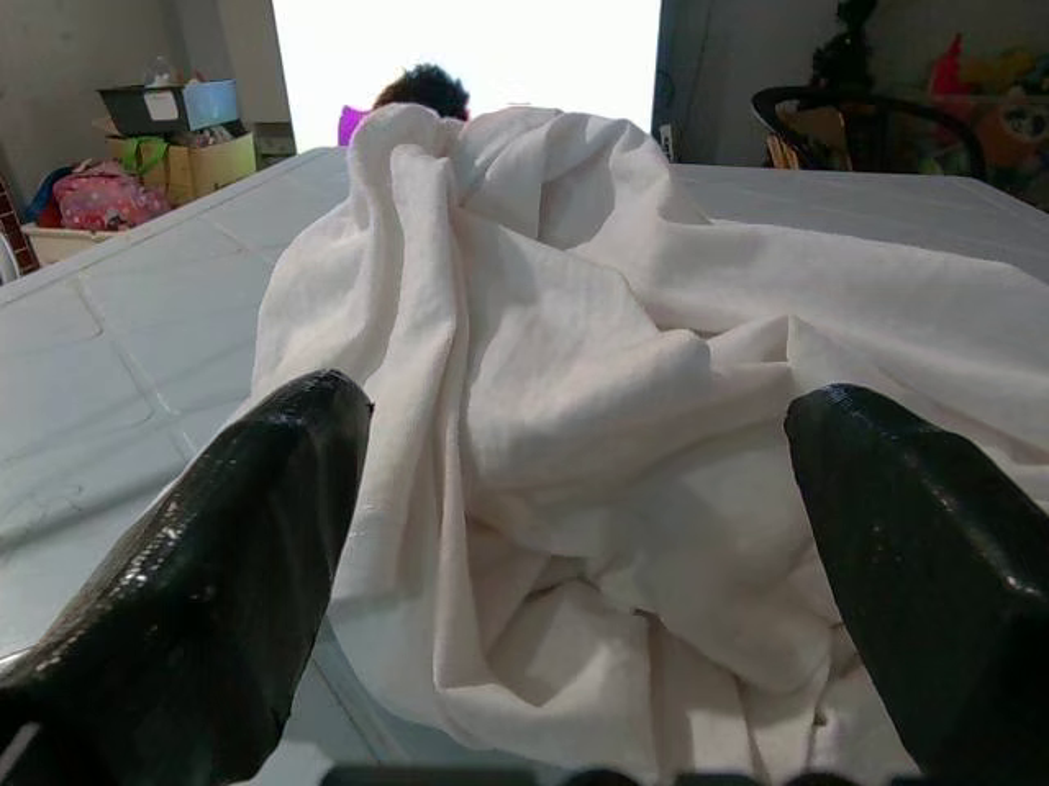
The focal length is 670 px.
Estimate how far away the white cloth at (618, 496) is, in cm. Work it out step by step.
True size ≈ 14.3 cm
Endpoints: (521, 754), (722, 224)
Size in the image = √((722 - 521)² + (754 - 224)²) = 567 px
Distance = focal length · true size / size in the image = 670 · 14.3 / 567 = 16.9 cm
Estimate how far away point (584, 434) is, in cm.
13.9
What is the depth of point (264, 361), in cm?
21.7
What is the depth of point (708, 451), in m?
0.152
